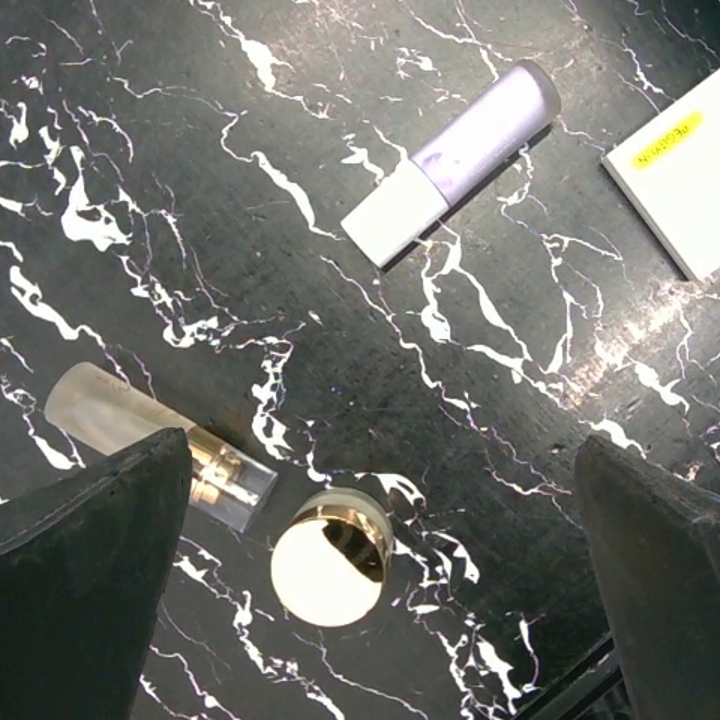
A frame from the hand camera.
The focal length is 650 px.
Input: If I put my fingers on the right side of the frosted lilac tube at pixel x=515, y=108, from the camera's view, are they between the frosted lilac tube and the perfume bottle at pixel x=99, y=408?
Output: no
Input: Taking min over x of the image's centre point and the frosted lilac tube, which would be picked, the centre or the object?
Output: the centre
